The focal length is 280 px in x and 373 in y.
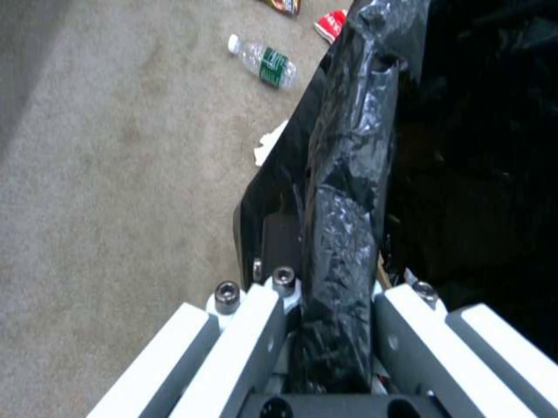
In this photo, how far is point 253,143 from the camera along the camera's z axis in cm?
63.3

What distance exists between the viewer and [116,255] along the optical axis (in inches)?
18.82

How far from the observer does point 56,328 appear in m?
0.42

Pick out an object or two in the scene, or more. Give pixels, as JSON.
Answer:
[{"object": "clear plastic bottle", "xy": [264, 59]}]

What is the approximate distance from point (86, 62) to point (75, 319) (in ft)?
1.29

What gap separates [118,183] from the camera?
20.49 inches

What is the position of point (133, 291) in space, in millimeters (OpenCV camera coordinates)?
(-238, 102, 468)

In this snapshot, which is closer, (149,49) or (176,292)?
(176,292)

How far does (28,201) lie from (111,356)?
243 millimetres

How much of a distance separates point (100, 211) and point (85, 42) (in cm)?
30.5

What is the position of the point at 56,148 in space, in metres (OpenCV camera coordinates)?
(-0.399, -0.082, 0.509)

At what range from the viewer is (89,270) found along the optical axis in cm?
45.9

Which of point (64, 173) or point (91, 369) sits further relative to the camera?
point (64, 173)

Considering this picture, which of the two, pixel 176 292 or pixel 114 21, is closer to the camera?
pixel 176 292

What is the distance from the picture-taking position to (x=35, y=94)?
532 millimetres

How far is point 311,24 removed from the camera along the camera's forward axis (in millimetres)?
838

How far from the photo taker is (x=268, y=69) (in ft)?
2.18

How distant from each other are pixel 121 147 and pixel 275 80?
1.160 ft
